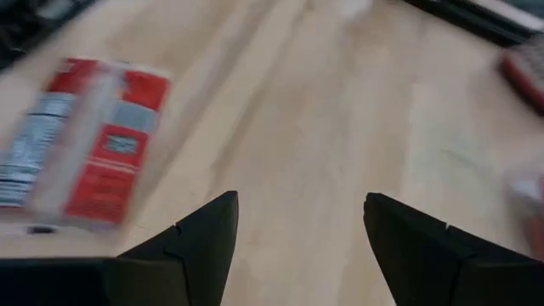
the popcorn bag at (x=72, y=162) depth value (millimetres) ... 241
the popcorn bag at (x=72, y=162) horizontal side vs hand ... left
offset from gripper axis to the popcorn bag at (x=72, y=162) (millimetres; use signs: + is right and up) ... -189, -35
